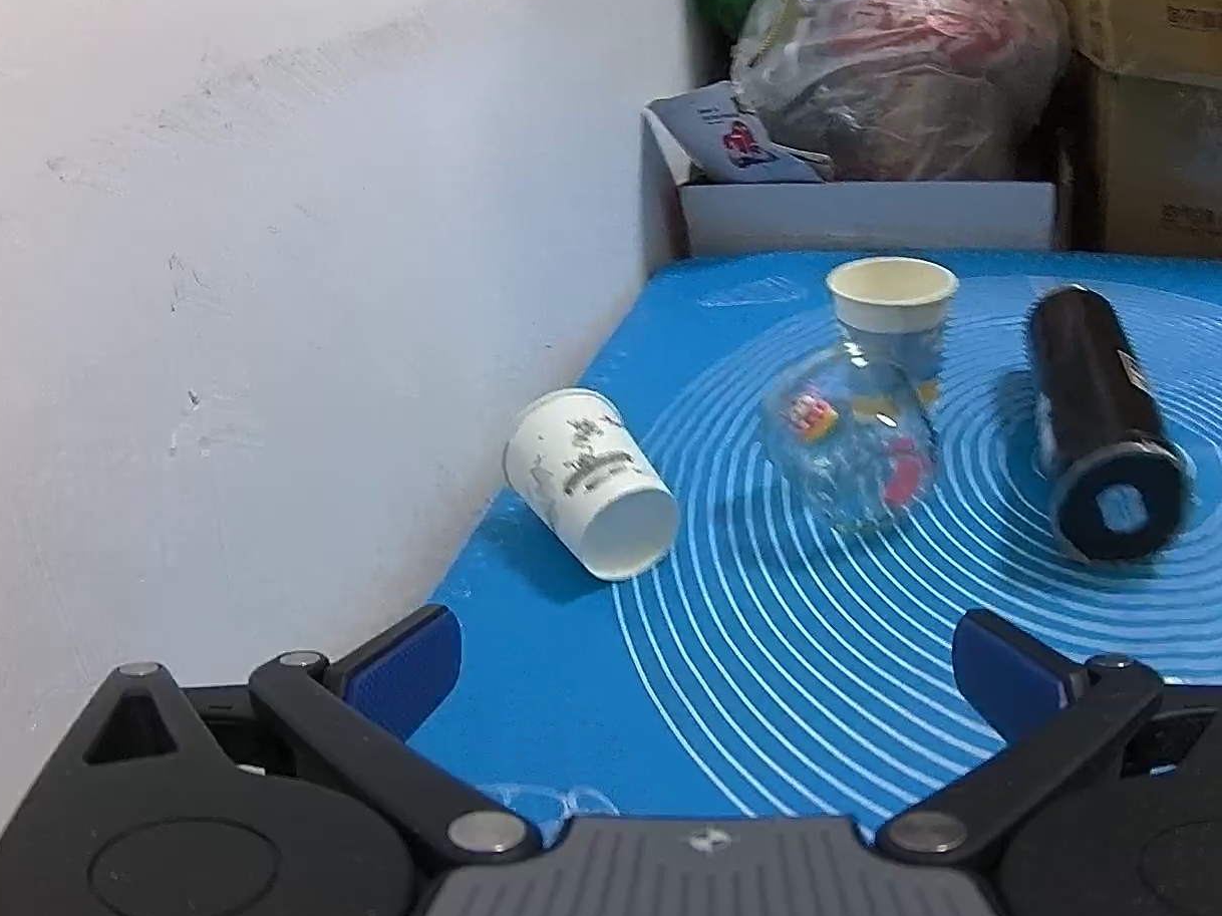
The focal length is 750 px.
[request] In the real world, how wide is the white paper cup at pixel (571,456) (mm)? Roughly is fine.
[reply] About 56 mm.
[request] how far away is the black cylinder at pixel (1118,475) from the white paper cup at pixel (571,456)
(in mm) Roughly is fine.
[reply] It's about 241 mm.
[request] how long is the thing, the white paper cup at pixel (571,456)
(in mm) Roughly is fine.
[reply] Looks like 98 mm.
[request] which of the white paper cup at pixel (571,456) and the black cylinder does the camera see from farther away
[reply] The white paper cup is more distant.
